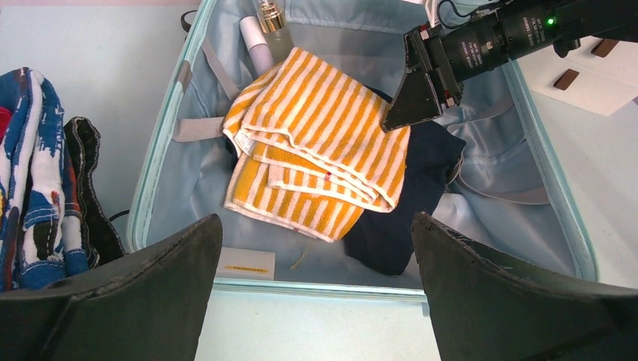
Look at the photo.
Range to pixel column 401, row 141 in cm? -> 41.5 cm
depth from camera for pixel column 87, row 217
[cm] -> 23.1 cm
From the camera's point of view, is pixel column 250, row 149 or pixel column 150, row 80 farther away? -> pixel column 150, row 80
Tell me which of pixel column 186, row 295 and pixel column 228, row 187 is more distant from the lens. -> pixel column 228, row 187
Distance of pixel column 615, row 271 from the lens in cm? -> 45.1 cm
